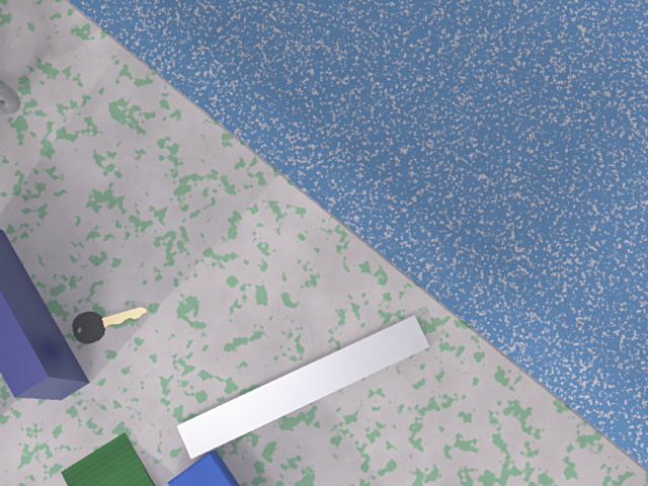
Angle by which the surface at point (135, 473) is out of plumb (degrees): 82
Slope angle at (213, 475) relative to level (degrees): 0
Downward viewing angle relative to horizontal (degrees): 80
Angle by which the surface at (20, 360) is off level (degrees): 0
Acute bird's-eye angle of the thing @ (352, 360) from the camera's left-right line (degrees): 25
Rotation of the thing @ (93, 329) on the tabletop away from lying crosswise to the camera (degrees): 16
